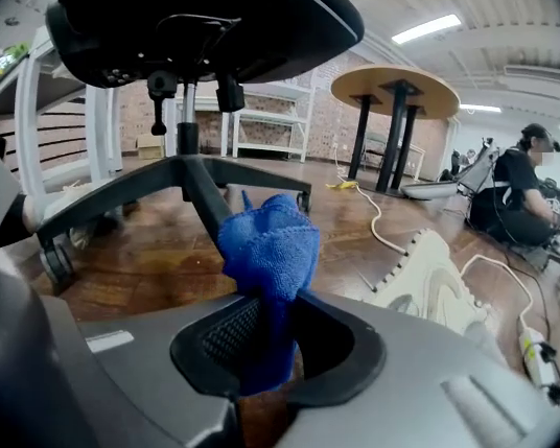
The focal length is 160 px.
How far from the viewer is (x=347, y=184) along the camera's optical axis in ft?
2.988

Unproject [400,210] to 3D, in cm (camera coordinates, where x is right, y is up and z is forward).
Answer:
(60.3, 5.9, 67.3)

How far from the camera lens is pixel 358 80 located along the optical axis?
715 mm

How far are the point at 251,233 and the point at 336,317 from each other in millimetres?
82

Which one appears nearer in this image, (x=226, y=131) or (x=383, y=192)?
(x=383, y=192)

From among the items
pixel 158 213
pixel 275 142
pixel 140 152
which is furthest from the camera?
pixel 275 142

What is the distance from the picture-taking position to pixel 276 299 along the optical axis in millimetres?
98

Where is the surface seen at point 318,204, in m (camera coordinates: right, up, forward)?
(0.151, 0.078, 0.608)

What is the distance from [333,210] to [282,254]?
50.6 centimetres

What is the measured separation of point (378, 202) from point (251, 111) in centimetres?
179.9

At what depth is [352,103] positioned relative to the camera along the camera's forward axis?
1157mm

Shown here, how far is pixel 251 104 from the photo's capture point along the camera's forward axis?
6.842 ft

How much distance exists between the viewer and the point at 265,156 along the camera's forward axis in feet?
8.095

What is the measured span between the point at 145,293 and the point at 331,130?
326.8 cm

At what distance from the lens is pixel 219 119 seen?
2.037 meters

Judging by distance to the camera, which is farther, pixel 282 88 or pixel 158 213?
pixel 282 88

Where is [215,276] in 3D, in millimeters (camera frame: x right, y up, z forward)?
(-103, -86, 240)

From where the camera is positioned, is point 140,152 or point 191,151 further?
point 140,152

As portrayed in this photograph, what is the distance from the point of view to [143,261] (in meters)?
0.233

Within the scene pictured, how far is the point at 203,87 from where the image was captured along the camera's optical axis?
67.79 inches

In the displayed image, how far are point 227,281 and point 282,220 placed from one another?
16.9 centimetres

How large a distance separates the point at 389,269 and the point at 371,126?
3653 millimetres

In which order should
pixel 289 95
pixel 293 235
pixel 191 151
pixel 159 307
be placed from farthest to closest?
pixel 289 95 > pixel 191 151 > pixel 159 307 > pixel 293 235
